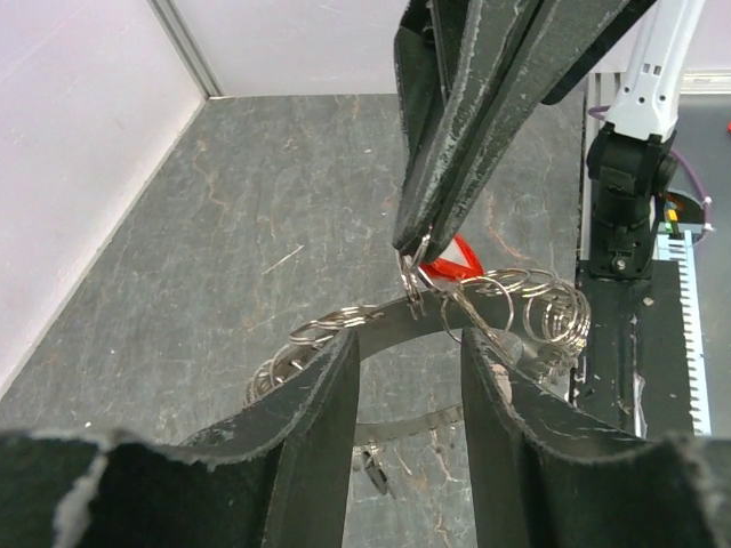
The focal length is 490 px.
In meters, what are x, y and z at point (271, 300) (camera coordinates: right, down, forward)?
(-0.122, 0.035, 0.664)

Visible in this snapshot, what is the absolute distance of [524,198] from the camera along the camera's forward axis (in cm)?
66.0

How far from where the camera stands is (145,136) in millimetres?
904

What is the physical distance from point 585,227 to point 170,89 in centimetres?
77.6

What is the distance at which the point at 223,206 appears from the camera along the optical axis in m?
0.800

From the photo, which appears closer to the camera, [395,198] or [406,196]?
[406,196]

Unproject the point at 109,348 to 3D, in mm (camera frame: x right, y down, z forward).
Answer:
(-337, 99, 686)

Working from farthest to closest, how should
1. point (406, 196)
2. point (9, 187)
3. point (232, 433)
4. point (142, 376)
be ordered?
1. point (9, 187)
2. point (142, 376)
3. point (406, 196)
4. point (232, 433)

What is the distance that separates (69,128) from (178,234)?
0.717 ft

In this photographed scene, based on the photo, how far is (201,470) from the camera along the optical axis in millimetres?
45

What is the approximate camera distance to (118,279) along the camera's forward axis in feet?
2.496

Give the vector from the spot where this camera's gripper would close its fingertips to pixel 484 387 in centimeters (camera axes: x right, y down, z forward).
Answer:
(1.1, 0.4, -5.2)

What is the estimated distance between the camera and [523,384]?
96 millimetres

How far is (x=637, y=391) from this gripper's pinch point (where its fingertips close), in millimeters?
432

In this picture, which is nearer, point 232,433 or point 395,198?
point 232,433

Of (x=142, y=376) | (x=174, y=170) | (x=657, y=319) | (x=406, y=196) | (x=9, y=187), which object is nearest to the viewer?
(x=406, y=196)

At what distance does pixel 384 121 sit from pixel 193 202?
0.338 m

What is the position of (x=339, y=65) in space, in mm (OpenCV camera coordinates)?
(-45, -378, 903)

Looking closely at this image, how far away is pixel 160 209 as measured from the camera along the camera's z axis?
83.2 cm

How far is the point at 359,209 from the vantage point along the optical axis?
2.376 feet

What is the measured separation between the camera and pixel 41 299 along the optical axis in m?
0.753

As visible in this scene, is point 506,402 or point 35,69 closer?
point 506,402

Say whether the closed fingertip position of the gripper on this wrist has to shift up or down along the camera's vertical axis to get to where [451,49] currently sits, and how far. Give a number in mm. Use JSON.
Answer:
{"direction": "up", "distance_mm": 78}

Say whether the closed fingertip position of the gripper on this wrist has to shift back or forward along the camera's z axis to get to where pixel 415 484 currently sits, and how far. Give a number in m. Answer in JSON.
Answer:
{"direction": "forward", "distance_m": 0.336}

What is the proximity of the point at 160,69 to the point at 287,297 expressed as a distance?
0.545 m

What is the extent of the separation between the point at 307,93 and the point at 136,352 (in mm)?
574

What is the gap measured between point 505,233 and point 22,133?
2.191 feet
